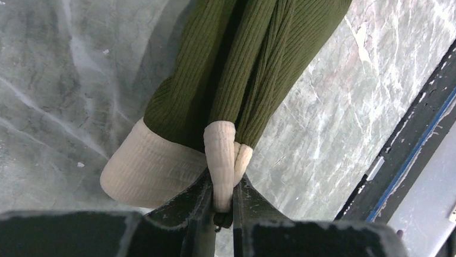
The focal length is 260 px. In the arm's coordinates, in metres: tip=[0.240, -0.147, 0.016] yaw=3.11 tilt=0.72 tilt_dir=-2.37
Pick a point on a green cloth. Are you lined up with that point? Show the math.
Green cloth: at (254, 37)
Where the gripper would land, going straight down: (217, 161)
Gap right in the picture ~ 0.006 m
Gap up in the picture ~ 0.072 m
Picture right, in the arm's axes = (cos(yaw), sin(yaw)) = (cos(3.11), sin(3.11)) = (-1.000, 0.032)
Picture up, in the arm's axes = (-sin(yaw), cos(yaw)) = (-0.032, -1.000)
Move = gap right * picture right + gap up * picture up = 0.006 * (-1.000, 0.032) + 0.072 * (-0.032, -1.000) = (-0.008, -0.072) m
Goal = tip + move = (0.240, -0.147) + (-0.008, -0.072) = (0.232, -0.219) m
Length of the move = sqrt((-0.008)**2 + (-0.072)**2) = 0.072 m
Lined up (within 0.02 m)? 0.072 >= 0.02, so no
